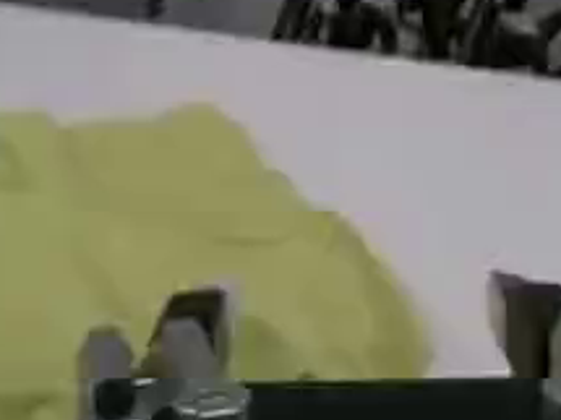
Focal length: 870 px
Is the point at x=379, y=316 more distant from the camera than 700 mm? No
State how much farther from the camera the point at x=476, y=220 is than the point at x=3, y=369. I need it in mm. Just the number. 145
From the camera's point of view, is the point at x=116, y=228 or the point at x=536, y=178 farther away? point at x=536, y=178
